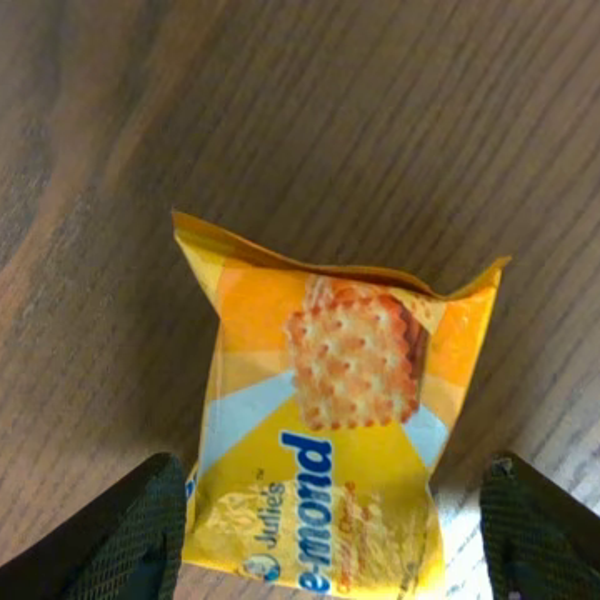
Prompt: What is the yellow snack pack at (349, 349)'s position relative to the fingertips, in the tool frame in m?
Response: 0.004 meters to the right, 0.022 meters up and 0.014 meters forward.

